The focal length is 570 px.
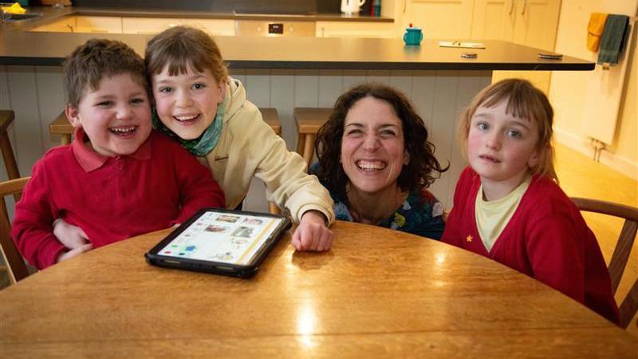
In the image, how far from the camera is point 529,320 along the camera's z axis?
0.90 m

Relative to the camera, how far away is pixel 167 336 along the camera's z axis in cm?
84

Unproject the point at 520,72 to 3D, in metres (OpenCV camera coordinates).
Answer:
(1.81, -0.96, 5.08)

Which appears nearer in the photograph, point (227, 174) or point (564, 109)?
point (227, 174)

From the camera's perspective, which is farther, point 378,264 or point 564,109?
point 564,109

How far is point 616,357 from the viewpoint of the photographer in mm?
816

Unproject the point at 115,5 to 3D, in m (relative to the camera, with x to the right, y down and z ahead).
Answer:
(-1.84, -1.57, 5.10)

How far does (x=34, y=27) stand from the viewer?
3715 mm

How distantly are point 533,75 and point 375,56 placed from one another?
3242 millimetres

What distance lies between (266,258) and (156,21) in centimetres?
402

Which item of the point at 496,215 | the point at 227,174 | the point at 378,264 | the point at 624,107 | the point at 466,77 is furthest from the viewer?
the point at 624,107

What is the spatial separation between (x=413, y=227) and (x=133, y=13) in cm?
370

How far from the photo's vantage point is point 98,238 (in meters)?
1.44

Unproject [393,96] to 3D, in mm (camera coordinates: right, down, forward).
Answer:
(217, -240, 1642)

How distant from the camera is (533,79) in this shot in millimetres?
5398

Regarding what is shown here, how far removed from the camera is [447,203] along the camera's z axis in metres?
3.17

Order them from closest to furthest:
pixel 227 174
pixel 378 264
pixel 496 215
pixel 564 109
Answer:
pixel 378 264 < pixel 496 215 < pixel 227 174 < pixel 564 109

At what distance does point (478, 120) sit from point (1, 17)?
357cm

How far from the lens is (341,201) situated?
1698 millimetres

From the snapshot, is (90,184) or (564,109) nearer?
(90,184)

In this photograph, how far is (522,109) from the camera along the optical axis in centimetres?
128

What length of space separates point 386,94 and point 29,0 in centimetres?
438

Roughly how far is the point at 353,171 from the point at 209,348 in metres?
0.88
